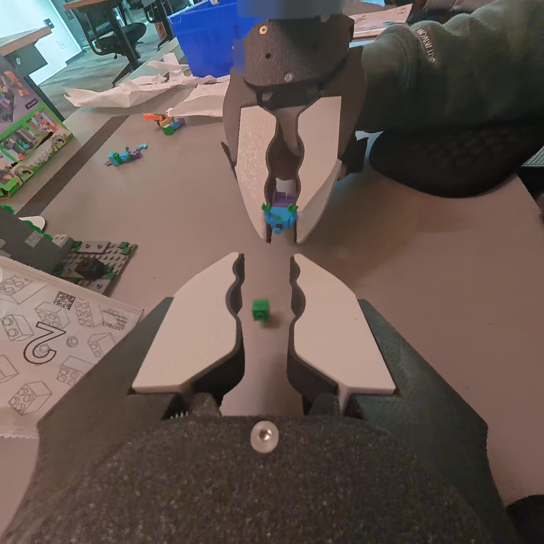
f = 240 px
how about the blue bin near [206, 37], is it farther than 8.9 inches from the camera
(Y/N)
Y

Could you estimate how far the grey studded baseplate build near [93, 266] is from the camera?
9.0 inches

does the toy box near [14, 135] sit closer to the lens than pixel [288, 299] does
(Y/N)
N

From where this photo was taken, how far away is the white printed paper bag near [44, 333]?
5.7 inches

Distance, the blue bin near [206, 37] to the grey studded baseplate build near [93, 266]?
20.9 inches

